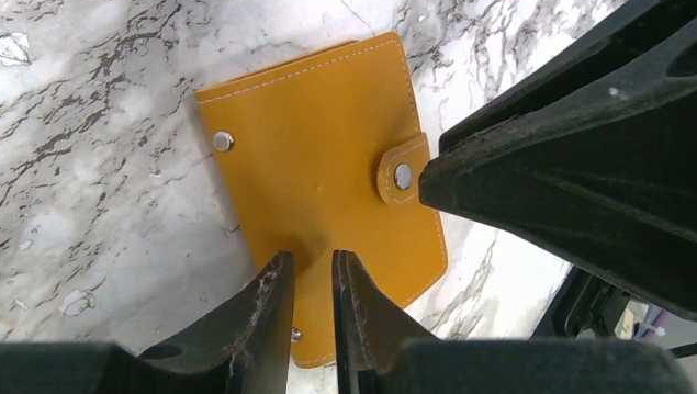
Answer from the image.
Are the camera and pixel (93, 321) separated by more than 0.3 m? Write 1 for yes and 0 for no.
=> 0
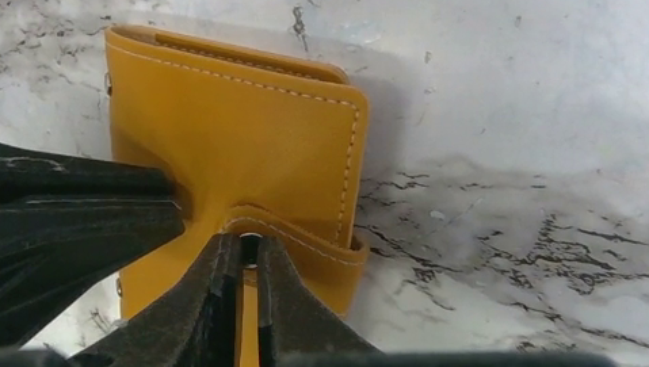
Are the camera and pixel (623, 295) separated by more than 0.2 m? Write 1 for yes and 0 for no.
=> 0
